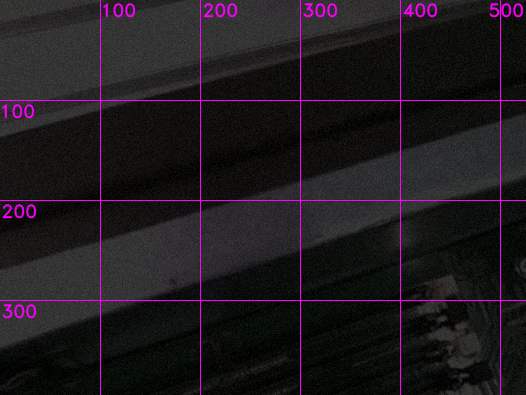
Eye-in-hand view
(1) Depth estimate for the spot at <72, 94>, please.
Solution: 9.4 inches.
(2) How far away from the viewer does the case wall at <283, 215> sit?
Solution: 2.1 inches.
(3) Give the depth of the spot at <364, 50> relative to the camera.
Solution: 2.2 inches.
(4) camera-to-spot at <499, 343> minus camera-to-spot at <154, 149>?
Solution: 5.7 inches.
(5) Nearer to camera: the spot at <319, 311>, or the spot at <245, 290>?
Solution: The spot at <245, 290>.
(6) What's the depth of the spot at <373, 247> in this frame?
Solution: 6.3 inches.
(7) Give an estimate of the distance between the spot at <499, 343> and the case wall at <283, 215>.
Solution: 6.9 inches.
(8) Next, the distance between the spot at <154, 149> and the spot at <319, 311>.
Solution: 6.0 inches.
